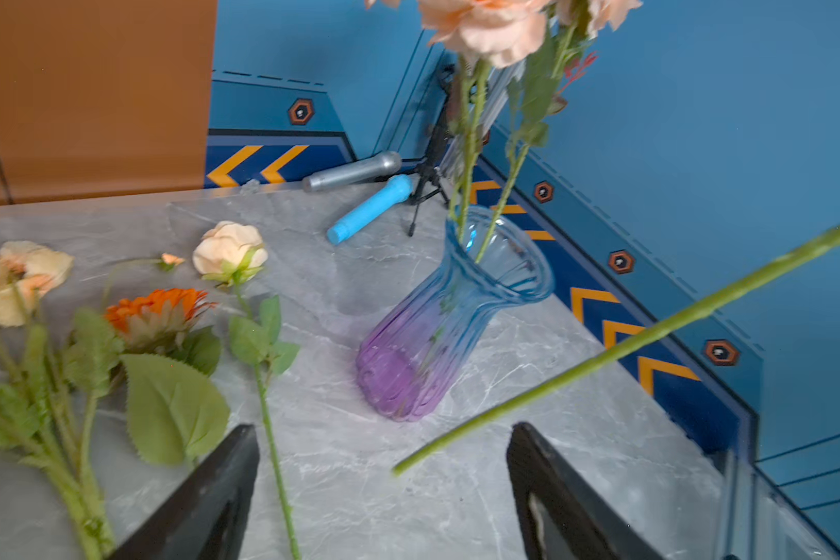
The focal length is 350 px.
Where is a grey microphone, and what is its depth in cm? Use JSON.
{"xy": [384, 164], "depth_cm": 69.2}
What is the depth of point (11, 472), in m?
0.246
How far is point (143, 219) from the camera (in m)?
0.427
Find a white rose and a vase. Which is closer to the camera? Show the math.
White rose: pixel (227, 243), depth ≈ 39.0 cm
Vase: pixel (415, 350), depth ≈ 33.1 cm
Depths: 33.1 < 39.0
Closer to the camera: vase
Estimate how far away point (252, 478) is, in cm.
8.9
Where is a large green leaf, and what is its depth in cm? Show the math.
Location: (178, 412)
Opposite edges: (173, 359), (183, 461)
Size in the image = sqrt((183 - 173)^2 + (461 - 359)^2) = 102 px
True size ≈ 7.6 cm
Depth = focal length * true size / size in the image = 350 * 7.6 / 102 = 26.1 cm
